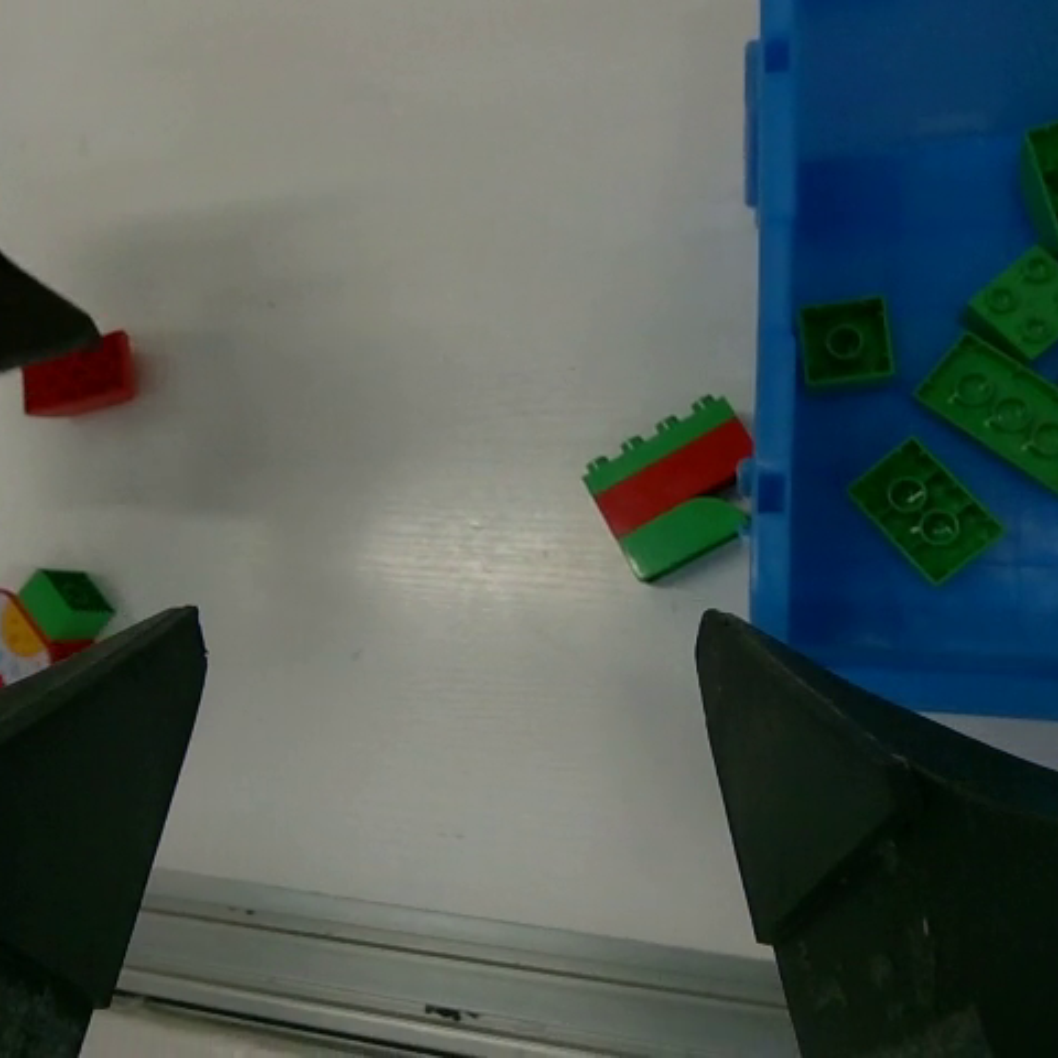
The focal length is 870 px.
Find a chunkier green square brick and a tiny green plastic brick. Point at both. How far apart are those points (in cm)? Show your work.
Chunkier green square brick: at (67, 605), depth ≈ 41.4 cm
Tiny green plastic brick: at (1037, 303), depth ≈ 31.3 cm
Difference across the image ≈ 42.0 cm
Depth difference = 41.4 - 31.3 = 10.1 cm
Total distance = √(difference across the image² + depth difference²) = √(42.0² + 10.1²) = 43.2 cm
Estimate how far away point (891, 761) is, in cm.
8.3
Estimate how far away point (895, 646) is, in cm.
33.1
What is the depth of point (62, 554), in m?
0.453
